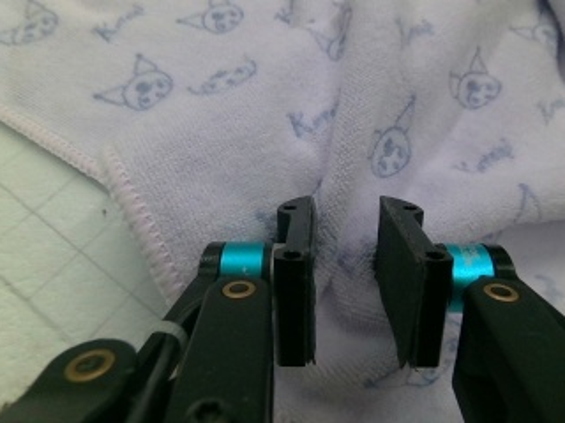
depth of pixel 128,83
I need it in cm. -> The depth is 16.2 cm.
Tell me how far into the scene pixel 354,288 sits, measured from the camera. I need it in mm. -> Somewhere near 105 mm.
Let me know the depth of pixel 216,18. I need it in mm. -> The camera is 178 mm from pixel 216,18.
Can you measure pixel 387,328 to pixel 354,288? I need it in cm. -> Roughly 1.4 cm in a straight line.
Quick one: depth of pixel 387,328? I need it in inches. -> The camera is 3.9 in from pixel 387,328.
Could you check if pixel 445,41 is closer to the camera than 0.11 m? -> no
